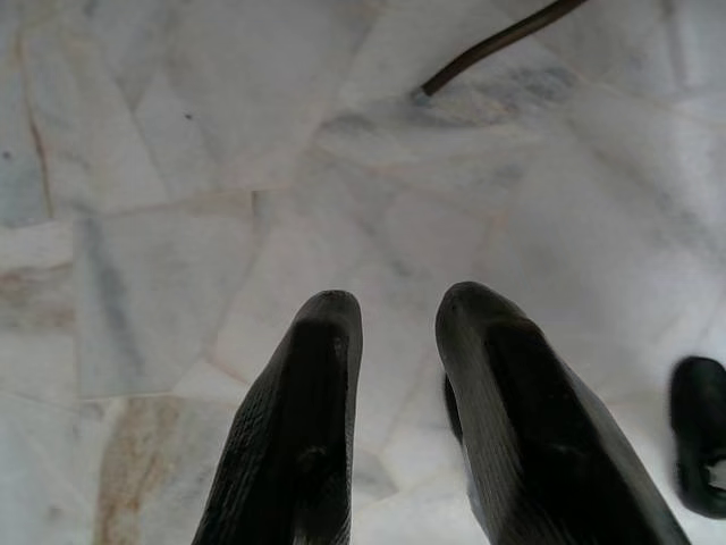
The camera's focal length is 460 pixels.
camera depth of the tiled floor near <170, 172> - 848 millimetres
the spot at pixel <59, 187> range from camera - 886 millimetres
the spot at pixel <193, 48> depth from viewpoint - 863 millimetres
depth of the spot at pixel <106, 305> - 849 millimetres
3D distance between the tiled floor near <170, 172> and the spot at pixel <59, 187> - 239 millimetres
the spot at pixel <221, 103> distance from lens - 845 millimetres
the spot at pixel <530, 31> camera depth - 589 millimetres
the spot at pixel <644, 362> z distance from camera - 643 millimetres
